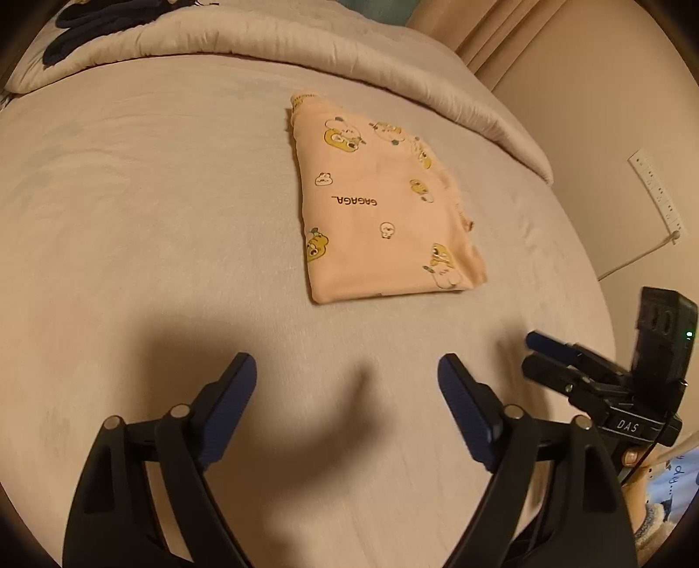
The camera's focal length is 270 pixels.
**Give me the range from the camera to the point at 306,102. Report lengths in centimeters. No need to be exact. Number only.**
23

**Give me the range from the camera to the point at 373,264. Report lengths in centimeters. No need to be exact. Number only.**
19

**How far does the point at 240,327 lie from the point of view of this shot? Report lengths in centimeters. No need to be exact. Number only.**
14

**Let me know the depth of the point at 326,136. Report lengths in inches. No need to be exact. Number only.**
8

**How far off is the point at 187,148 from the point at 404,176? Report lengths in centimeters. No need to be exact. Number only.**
20

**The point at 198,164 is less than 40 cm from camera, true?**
yes

